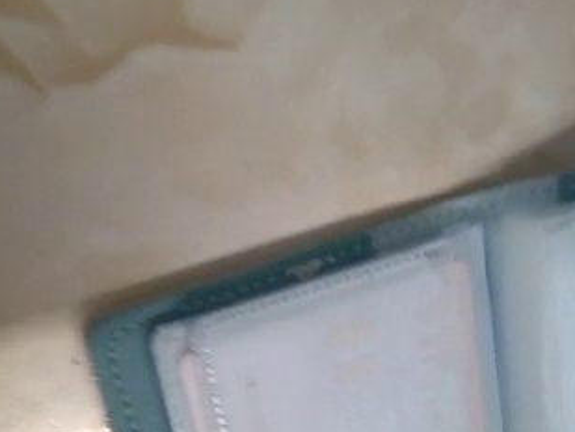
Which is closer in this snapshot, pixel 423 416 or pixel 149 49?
pixel 149 49

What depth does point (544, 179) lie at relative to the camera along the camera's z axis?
0.517ft

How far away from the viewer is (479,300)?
152mm

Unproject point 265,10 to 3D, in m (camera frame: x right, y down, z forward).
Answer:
(-0.004, -0.036, 0.134)

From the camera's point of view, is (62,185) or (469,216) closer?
(62,185)

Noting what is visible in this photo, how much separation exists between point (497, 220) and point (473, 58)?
32mm

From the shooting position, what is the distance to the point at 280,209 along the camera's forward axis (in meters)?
0.141

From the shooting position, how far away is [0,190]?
0.119 m

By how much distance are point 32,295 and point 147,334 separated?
0.071ft

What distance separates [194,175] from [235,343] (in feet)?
0.102

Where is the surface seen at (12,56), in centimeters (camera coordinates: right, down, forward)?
(-4.5, -2.6, 11.7)

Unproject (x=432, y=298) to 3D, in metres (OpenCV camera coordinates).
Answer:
(0.028, 0.016, 0.145)

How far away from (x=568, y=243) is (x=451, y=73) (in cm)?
4.0

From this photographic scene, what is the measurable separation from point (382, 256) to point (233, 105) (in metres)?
0.040

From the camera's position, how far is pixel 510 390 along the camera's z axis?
15.8 cm

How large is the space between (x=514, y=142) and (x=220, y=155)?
2.52 inches

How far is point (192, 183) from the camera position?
5.24 inches

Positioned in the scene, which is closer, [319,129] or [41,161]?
[41,161]

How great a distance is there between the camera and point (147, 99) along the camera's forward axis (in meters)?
0.128

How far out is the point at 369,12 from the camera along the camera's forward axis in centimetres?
14.2

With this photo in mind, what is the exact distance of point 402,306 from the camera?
5.63 inches
